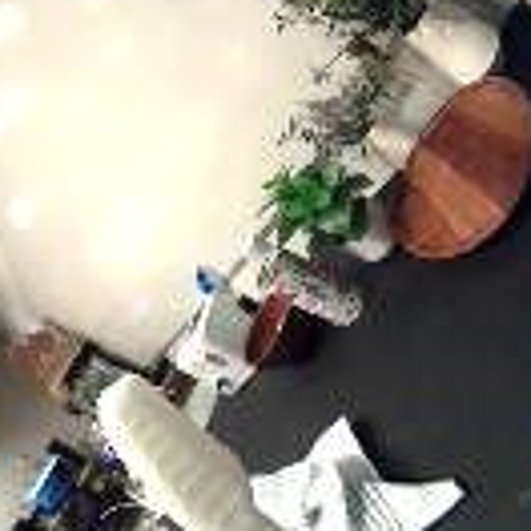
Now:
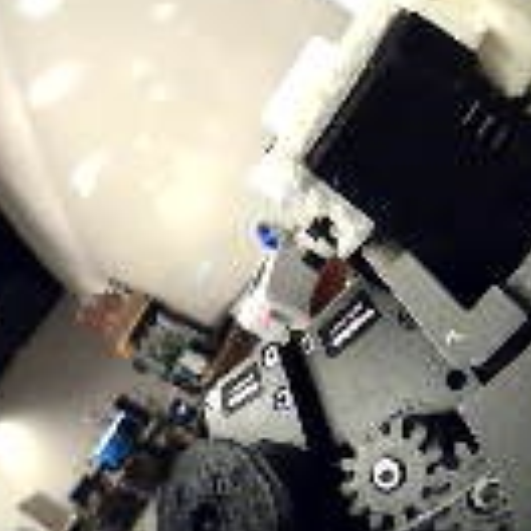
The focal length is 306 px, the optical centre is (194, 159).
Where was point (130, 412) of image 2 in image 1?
[65, 455]
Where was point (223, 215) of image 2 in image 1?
[160, 258]
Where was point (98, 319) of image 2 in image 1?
[30, 359]
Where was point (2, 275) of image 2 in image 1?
out of view
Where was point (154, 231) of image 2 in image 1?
[91, 269]
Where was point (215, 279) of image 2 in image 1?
[150, 323]
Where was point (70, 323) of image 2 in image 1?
[2, 361]
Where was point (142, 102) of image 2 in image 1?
[87, 139]
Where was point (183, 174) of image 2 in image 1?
[122, 214]
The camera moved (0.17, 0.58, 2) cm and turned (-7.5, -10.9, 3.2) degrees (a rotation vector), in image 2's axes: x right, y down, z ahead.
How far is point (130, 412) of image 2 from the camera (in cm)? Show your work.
In image 1: (65, 455)
Lens distortion: too large to triangulate
Depth ≈ 405.9 cm
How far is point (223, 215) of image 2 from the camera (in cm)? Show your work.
In image 1: (160, 258)
Lens distortion: small
Corrected for the turn = (160, 258) rotated by (7.5, 10.9, -3.2) degrees = (223, 215)
Parallax in x = 223 − 223 = 0 px, too small to triangulate
Depth ≈ 112.7 cm
